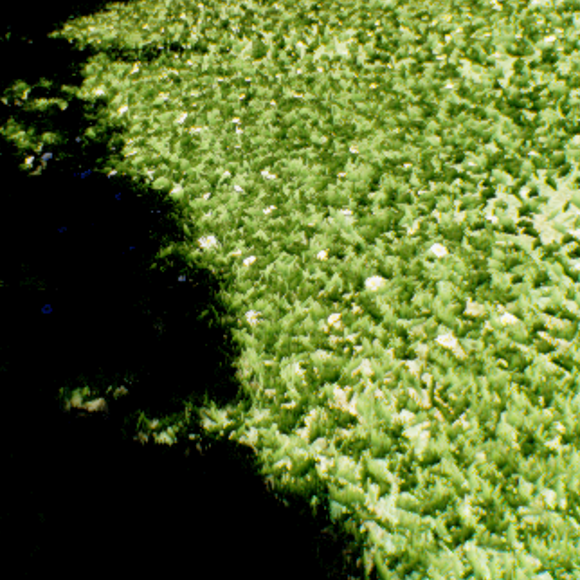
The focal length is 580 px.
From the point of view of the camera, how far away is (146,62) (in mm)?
5657

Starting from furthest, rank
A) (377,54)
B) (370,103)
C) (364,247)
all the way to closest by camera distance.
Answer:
1. (377,54)
2. (370,103)
3. (364,247)

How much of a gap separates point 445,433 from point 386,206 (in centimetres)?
148

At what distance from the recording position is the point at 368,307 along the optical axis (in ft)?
9.19

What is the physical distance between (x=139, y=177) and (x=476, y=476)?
273cm

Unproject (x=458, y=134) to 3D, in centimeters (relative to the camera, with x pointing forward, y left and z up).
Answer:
(391, -112, 108)

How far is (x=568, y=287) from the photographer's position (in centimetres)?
291

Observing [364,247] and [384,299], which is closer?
[384,299]

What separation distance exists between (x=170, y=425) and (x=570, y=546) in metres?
1.42

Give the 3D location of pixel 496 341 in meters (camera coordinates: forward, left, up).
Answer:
(2.67, -0.87, -0.19)

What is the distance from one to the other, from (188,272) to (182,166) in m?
1.21

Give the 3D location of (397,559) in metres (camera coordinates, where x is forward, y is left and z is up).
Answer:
(2.02, -0.32, -0.82)

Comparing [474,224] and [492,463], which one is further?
[474,224]

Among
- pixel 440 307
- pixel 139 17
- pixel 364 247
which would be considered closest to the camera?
pixel 440 307

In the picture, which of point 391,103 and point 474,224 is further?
point 391,103

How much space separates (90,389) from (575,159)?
3.08 m

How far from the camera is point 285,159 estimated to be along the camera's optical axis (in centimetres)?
381

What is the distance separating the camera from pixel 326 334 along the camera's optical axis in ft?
9.02

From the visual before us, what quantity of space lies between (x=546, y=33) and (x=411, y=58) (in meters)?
1.23

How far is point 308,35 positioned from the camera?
5733 mm

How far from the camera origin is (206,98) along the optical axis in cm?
474

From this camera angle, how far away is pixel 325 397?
2.49 meters

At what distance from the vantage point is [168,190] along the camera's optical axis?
3.65m
